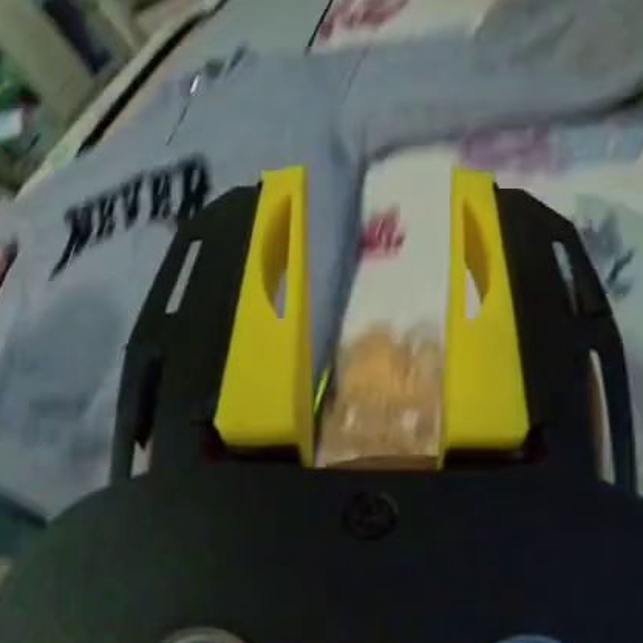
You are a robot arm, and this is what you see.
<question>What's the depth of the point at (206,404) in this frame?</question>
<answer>7.4 centimeters</answer>
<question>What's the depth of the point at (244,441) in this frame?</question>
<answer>7.2 centimeters</answer>
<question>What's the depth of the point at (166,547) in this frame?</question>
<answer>5.4 centimeters</answer>
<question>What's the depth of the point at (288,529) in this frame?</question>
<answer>5.5 centimeters</answer>
